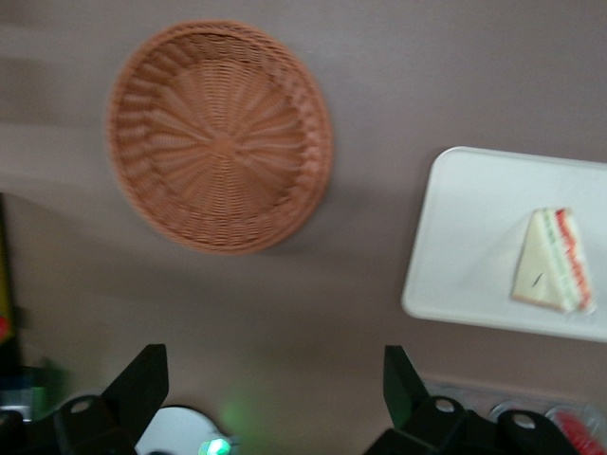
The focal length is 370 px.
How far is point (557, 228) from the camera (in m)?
0.525
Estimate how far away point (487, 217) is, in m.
0.531
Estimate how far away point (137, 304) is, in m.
0.619
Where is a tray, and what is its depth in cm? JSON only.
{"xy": [474, 238], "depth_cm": 54.2}
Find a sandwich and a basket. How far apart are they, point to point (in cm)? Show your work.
Sandwich: at (552, 261), depth ≈ 54.3 cm
Basket: at (220, 137), depth ≈ 50.8 cm
Difference in the image plane ≈ 51.4 cm
Depth difference = 54.3 − 50.8 = 3.5 cm
Distance = √(difference in the image plane² + depth difference²) = √(51.4² + 3.5²) = 51.5 cm
